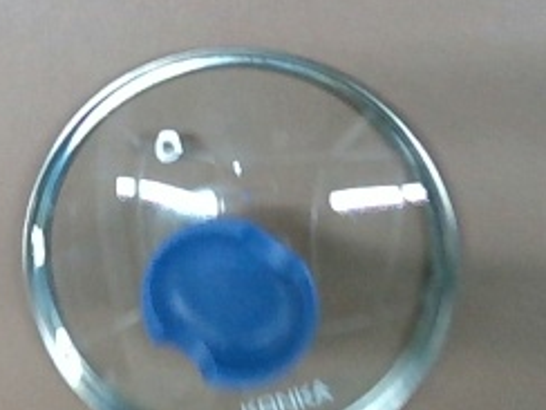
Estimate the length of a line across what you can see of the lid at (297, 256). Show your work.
Actual size ≈ 17.5 cm
Edge pixels: (25, 256), (457, 256)
Size in pixels = 457 - 25 = 432 px
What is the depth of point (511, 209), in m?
0.337
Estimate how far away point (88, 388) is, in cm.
36.9
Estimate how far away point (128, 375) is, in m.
0.367
